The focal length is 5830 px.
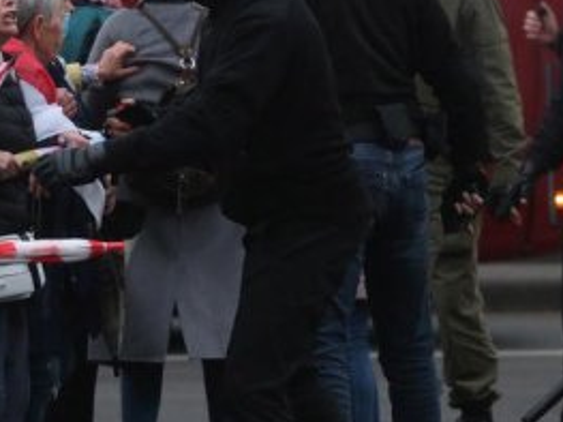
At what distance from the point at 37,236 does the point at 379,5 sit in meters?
1.35

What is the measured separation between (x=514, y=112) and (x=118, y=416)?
8.52ft

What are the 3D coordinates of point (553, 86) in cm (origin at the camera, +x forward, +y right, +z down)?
(2880, 134, -61)

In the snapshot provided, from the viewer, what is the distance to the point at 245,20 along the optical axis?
14790 millimetres

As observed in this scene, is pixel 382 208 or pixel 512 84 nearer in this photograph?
pixel 382 208

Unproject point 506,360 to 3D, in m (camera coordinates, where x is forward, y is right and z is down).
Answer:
(26.46, 1.02, 0.68)

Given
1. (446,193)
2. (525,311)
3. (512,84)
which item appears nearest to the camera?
(446,193)

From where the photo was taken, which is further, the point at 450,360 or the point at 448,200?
the point at 450,360

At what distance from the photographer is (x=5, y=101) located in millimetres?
15807

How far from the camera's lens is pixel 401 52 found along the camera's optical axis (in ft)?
54.9

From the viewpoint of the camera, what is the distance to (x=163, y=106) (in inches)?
686

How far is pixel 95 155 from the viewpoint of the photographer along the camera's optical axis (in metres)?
14.7

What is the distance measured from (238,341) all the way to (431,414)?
185 centimetres

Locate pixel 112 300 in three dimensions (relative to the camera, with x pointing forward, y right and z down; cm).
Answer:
(1821, -53, 28)

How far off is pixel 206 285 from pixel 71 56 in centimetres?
167

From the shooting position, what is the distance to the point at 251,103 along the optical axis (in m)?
14.7

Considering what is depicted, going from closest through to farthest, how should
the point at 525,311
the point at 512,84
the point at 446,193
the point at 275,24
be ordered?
the point at 275,24 < the point at 446,193 < the point at 512,84 < the point at 525,311

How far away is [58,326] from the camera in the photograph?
17.5 metres

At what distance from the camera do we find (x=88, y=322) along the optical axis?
1813 cm

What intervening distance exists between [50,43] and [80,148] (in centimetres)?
232

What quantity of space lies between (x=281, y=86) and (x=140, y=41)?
116 inches

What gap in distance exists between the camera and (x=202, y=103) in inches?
578

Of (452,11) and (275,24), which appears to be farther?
(452,11)
